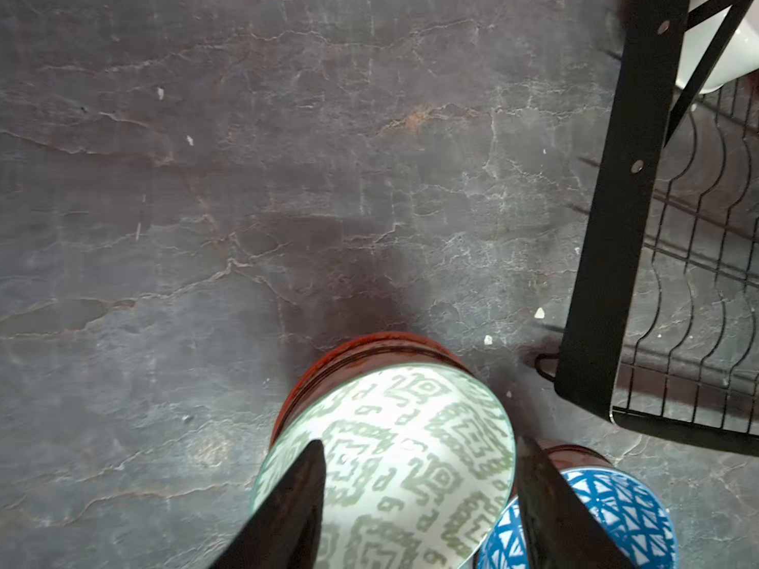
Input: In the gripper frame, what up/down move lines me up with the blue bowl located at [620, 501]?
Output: down 12.5 centimetres
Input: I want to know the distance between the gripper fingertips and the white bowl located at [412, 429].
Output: approx. 7.1 centimetres
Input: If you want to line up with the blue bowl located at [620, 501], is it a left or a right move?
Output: right
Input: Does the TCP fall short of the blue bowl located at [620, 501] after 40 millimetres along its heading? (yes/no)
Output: yes
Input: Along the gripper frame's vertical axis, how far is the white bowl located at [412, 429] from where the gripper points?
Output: down 5.1 centimetres
